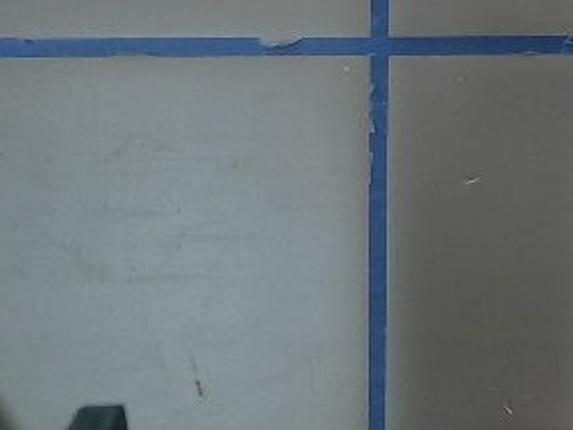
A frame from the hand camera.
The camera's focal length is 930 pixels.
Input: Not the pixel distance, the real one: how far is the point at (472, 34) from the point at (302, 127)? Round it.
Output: 10 cm
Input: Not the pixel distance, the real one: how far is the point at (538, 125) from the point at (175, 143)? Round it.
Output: 20 cm
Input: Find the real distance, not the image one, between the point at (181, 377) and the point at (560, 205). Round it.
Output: 23 cm
